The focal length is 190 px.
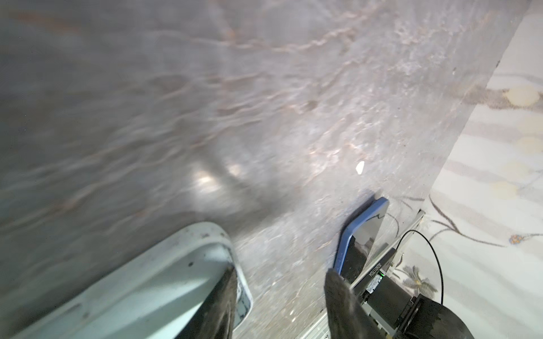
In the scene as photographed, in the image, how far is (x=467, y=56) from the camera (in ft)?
0.694

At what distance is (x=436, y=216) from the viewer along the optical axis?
1.765 ft

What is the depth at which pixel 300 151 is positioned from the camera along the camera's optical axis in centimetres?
9.5

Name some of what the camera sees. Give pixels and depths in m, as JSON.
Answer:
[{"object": "white label", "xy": [374, 271], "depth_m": 0.360}, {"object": "pale blue case", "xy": [147, 293], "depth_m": 0.066}]

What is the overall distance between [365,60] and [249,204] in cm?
9.0

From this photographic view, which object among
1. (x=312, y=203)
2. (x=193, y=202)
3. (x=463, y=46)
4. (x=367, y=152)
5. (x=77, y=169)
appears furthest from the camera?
(x=463, y=46)

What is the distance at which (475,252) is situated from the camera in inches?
19.15

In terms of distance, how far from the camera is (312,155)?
103 millimetres

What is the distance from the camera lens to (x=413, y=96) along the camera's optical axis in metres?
0.159

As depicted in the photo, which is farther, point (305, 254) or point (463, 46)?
point (463, 46)

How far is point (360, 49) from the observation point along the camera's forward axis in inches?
3.63

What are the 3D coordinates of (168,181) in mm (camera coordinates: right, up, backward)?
(-35, -4, -60)

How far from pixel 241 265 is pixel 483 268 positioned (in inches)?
27.07

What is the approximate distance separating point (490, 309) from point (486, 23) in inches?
25.38

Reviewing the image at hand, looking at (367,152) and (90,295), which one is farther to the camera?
(367,152)

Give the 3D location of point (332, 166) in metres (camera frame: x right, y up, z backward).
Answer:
(0.034, 0.001, -0.120)

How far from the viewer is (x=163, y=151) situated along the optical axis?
0.055 meters

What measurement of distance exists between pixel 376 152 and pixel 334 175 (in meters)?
0.055
